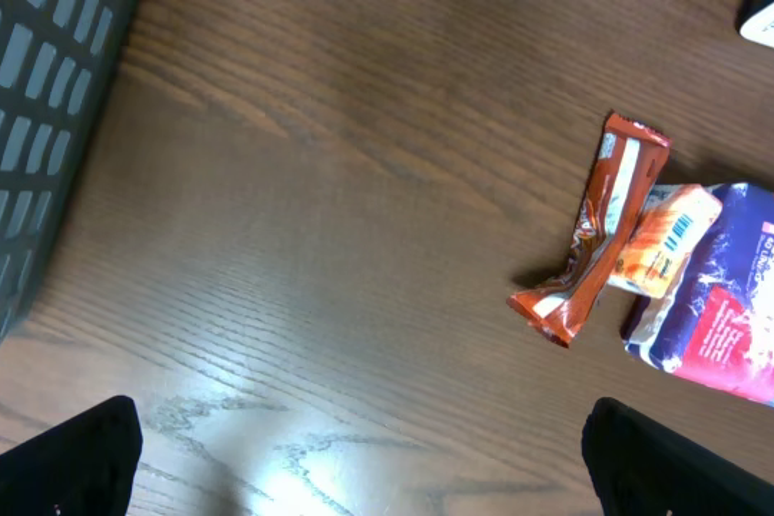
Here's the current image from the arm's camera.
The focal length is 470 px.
- forward distance from fingertips along the gripper's pointing direction to the packet at [555, 306]: 198 millimetres
- sideways alignment to the packet at [555, 306]: 132 millimetres right
